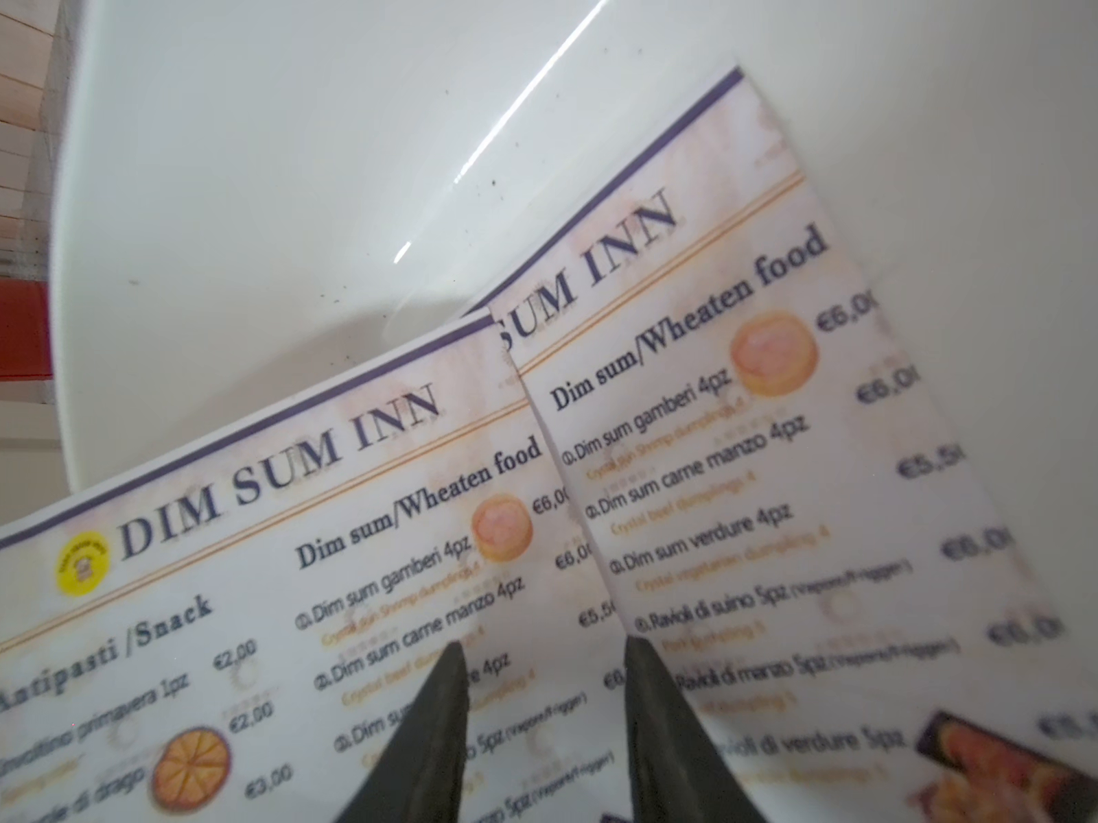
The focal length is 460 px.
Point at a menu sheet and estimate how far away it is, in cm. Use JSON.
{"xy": [808, 550], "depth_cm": 8.0}
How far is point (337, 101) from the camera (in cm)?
9.3
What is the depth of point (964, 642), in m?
0.071
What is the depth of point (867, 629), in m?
0.077
